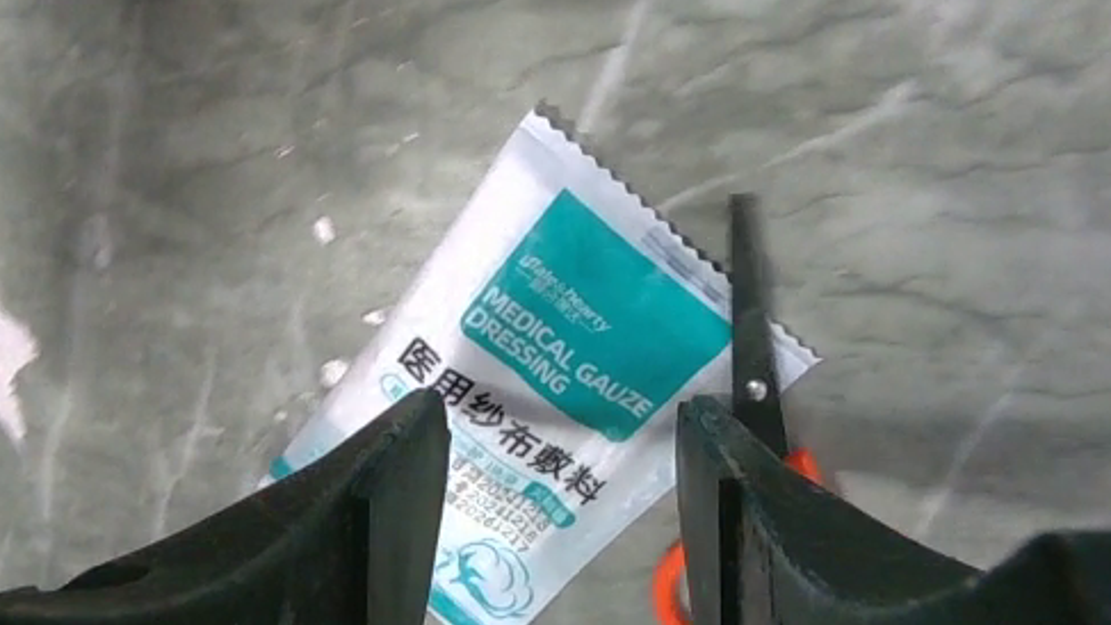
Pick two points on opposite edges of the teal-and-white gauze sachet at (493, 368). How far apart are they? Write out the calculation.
Real size ≈ 5.8 cm
Edges: (406, 293), (651, 505)
Size in the image = √((651 - 406)² + (505 - 293)²) = 324 px
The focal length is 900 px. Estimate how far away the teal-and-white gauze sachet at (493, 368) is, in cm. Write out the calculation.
Distance = focal length · real size / size in the image = 900 · 5.8 / 324 = 16.1 cm
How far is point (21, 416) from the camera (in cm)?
19.5
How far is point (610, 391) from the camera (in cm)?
15.3
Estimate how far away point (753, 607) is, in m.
0.08
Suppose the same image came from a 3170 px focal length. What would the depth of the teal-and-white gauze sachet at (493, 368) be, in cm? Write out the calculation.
Distance = focal length · real size / size in the image = 3170 · 5.8 / 324 = 56.7 cm
